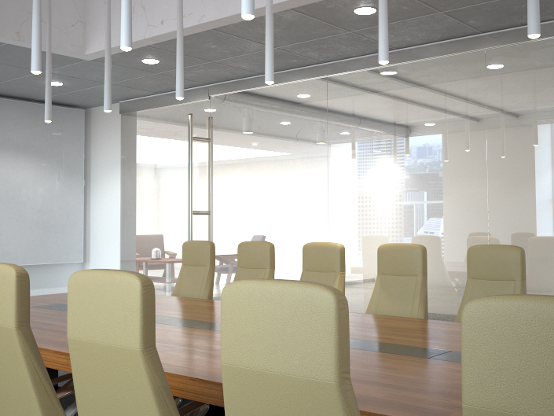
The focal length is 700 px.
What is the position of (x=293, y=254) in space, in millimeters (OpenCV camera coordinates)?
(206, 574, 8659)

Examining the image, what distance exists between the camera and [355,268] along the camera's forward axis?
806 cm

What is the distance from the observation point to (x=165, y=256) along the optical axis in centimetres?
1020

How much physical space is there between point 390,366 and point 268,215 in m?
5.70

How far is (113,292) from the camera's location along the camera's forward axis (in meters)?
2.46

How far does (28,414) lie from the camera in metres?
2.97

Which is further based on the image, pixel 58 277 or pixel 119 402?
pixel 58 277

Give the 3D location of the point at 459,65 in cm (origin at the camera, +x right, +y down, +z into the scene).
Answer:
(191, -149, 725)

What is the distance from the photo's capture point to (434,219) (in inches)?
292

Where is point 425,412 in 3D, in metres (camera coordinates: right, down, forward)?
(0.53, 0.73, 2.49)

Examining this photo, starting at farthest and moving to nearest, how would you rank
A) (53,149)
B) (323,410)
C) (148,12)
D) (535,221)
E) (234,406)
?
1. (53,149)
2. (148,12)
3. (535,221)
4. (234,406)
5. (323,410)

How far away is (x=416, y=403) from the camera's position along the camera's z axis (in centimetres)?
261

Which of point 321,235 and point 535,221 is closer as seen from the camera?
point 535,221

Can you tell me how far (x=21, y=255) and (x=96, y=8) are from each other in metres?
4.40

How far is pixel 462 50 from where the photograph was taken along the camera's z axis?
283 inches

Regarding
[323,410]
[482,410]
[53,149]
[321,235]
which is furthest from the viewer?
[53,149]

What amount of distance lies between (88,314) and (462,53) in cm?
573

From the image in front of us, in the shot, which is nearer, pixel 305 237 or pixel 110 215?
pixel 305 237

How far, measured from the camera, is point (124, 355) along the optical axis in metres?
2.42

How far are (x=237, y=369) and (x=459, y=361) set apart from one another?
1.68 metres

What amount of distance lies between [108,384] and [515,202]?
5.28 meters

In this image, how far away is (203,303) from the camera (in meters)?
5.94

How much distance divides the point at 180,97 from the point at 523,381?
15.5 feet
